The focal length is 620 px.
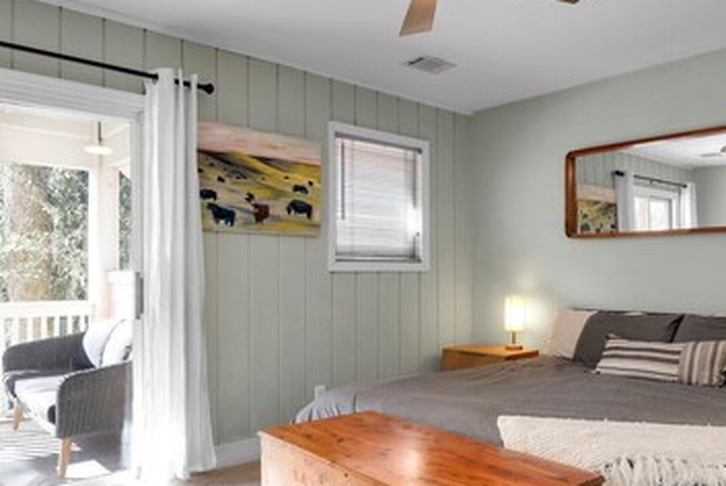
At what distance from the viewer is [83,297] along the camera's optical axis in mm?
3404

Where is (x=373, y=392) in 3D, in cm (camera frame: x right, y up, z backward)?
(5, -70, -288)

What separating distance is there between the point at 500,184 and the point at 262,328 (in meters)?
2.30

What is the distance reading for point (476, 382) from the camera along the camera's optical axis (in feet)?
10.3

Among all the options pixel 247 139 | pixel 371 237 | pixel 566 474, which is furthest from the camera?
pixel 371 237

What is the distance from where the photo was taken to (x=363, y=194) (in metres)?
4.60

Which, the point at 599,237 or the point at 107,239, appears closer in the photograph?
the point at 107,239

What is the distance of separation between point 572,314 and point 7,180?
3.44m

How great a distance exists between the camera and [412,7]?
8.34 feet

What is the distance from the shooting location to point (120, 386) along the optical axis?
3482 millimetres

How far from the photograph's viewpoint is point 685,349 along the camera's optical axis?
126 inches

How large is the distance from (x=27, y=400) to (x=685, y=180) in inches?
159

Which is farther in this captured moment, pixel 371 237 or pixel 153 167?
pixel 371 237

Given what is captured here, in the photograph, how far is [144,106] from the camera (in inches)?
139

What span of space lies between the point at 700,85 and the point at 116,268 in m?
3.65

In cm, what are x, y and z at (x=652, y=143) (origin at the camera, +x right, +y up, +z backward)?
(190, 64, -405)

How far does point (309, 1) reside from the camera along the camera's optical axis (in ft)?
10.5

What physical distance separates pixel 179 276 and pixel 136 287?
24cm

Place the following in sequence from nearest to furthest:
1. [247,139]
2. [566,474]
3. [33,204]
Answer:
[566,474] → [33,204] → [247,139]

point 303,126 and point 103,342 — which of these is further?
point 303,126

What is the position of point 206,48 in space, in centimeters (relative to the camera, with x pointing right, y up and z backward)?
(-92, 114, -382)

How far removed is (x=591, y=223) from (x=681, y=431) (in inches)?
96.6

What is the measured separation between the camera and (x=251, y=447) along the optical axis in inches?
151
